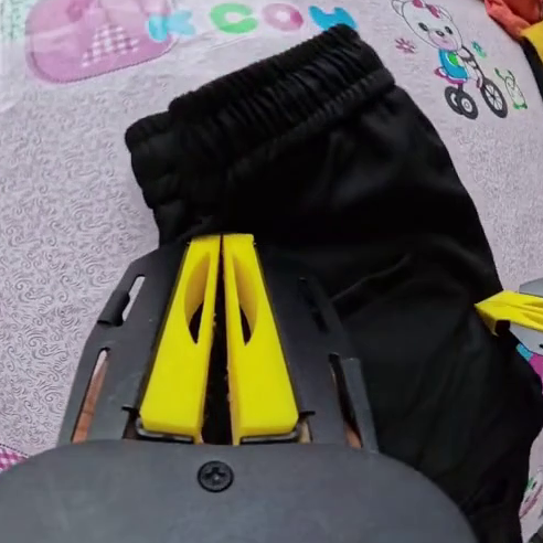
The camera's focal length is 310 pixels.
State how much farther from the camera the surface at x=200, y=28 is than the surface at x=72, y=197. Use inches. Answer in JSON. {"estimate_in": 1.2}
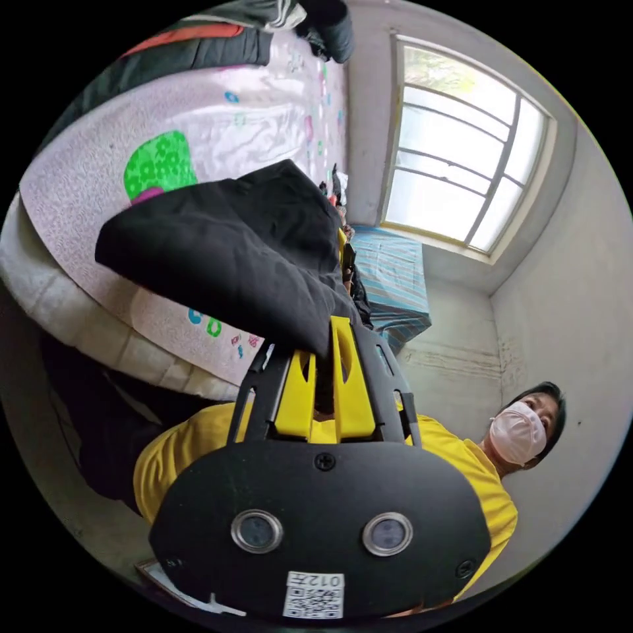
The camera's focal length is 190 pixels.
State how much farther from the camera the surface at x=439, y=225 is than the surface at x=442, y=466. Use inches. Answer in JSON. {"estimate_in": 86.1}
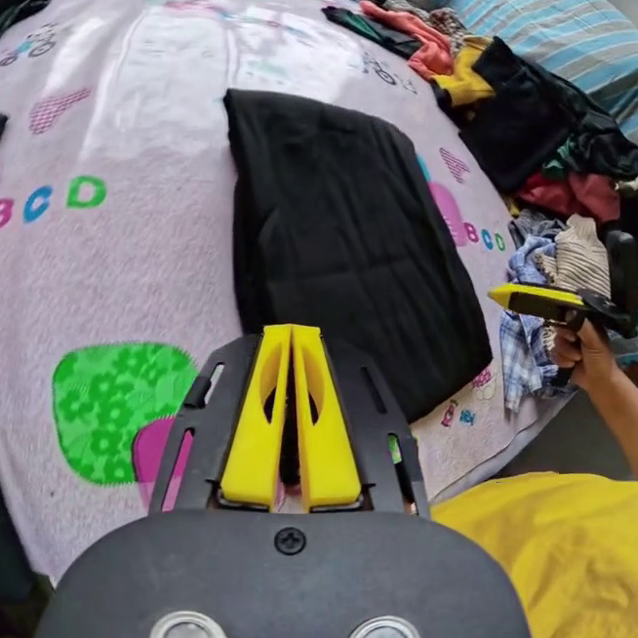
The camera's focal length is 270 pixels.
State how much farther from the camera the surface at x=441, y=229 is than the surface at x=176, y=249. Use inches. Answer in JSON. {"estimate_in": 4.9}
